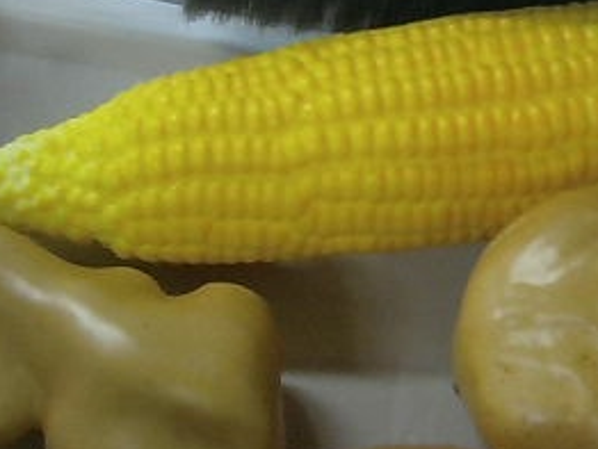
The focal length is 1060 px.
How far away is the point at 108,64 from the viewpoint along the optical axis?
10.15 inches

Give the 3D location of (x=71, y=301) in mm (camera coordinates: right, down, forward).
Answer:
(-39, 13, 187)

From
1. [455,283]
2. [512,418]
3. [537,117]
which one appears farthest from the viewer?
[455,283]

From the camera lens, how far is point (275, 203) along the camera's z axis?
0.202 m

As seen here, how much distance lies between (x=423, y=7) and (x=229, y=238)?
6.8 centimetres

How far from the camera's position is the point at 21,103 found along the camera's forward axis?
0.250 meters

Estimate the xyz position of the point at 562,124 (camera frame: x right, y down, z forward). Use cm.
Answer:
(5.0, -1.9, 19.8)

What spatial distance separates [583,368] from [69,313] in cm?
8.7

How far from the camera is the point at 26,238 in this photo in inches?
7.93

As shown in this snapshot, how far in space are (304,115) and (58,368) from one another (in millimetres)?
63

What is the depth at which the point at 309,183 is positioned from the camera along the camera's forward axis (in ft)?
0.657

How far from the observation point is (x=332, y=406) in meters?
0.218

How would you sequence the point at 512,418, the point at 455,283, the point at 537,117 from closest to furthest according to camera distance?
the point at 512,418 → the point at 537,117 → the point at 455,283

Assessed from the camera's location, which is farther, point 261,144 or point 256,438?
point 261,144

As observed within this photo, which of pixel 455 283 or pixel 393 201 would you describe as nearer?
pixel 393 201

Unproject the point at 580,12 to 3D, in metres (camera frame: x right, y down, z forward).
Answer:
(0.056, -0.042, 0.209)

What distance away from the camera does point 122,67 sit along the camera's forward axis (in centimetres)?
25.8

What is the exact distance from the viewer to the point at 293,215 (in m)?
0.203

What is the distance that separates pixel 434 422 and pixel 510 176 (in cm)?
5.4

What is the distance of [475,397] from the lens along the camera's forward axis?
18.1 centimetres

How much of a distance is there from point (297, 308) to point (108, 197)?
5.0cm

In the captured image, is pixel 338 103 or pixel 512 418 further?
pixel 338 103

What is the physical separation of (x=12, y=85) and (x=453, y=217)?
4.47 inches
